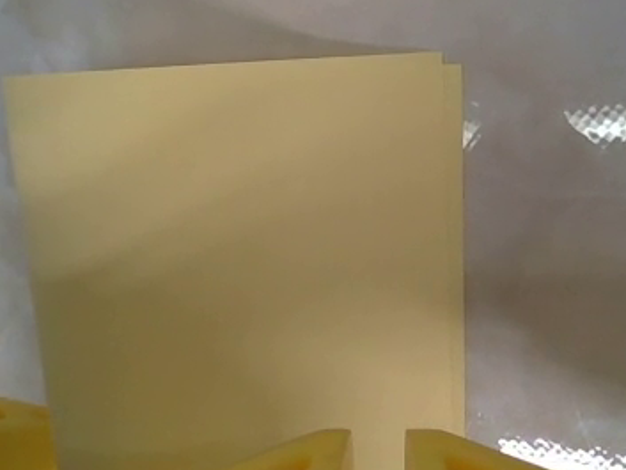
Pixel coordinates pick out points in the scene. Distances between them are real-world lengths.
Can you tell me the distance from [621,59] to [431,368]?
0.055 meters

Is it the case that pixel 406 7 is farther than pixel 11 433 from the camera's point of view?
No

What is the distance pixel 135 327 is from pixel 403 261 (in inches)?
2.03

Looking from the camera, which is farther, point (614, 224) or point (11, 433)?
point (11, 433)

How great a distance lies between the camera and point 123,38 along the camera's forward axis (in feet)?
0.482

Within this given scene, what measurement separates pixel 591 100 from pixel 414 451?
52 millimetres

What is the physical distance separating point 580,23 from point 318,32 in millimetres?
44

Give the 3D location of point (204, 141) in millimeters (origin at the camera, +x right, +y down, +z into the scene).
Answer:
(-18, -16, 116)

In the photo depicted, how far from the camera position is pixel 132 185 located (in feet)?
0.404

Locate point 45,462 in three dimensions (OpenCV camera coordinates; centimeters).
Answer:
(-6.0, 5.1, 16.6)

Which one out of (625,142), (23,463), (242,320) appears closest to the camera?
(625,142)

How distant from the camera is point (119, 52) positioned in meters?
0.148

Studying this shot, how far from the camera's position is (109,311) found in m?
0.131

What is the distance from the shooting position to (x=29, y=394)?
204 mm

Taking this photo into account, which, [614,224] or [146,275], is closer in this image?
[614,224]

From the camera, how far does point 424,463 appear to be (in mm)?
79

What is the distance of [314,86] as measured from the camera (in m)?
0.107

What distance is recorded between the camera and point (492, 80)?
0.100 m

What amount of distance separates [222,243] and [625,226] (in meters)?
0.064

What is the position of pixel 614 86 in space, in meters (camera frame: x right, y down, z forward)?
(0.041, -0.020, 0.090)

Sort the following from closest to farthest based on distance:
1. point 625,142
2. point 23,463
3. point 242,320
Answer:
point 625,142
point 242,320
point 23,463

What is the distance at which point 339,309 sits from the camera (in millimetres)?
114

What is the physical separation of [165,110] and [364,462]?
67 mm
